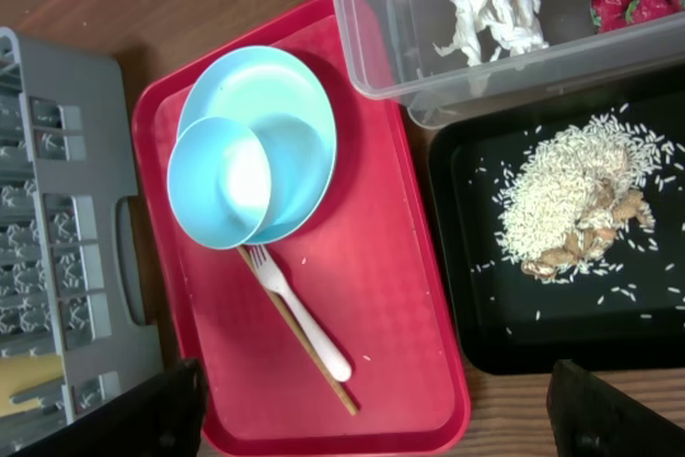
How far does the white fork sit to either side of the jaws?
A: 10.6cm to the right
B: 10.6cm to the left
Answer:
B
How far is the white fork beyond where the jaws currently end, along the gripper axis?
A: 3.1cm
B: 6.3cm
C: 13.2cm
D: 27.3cm
Answer:
D
